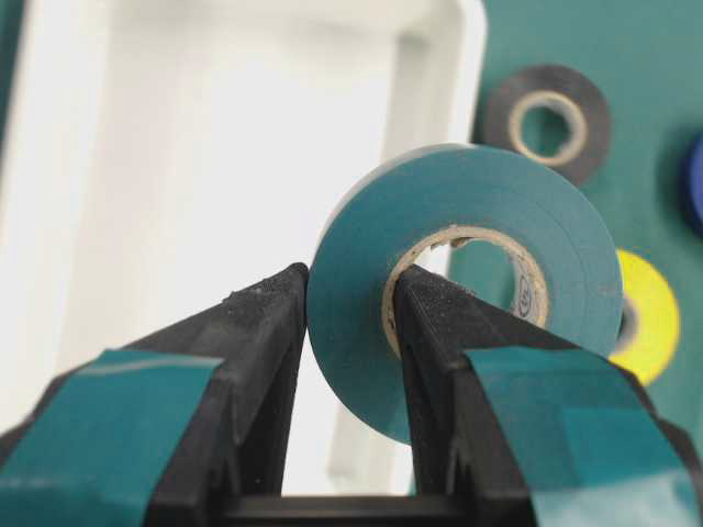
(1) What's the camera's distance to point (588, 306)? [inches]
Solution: 6 inches.
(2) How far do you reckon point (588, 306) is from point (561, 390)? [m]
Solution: 0.06 meters.
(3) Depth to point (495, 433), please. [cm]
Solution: 8 centimeters.
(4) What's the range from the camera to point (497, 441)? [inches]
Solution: 3 inches.
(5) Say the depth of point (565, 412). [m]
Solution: 0.09 meters.
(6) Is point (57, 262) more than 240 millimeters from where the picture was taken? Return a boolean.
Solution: True
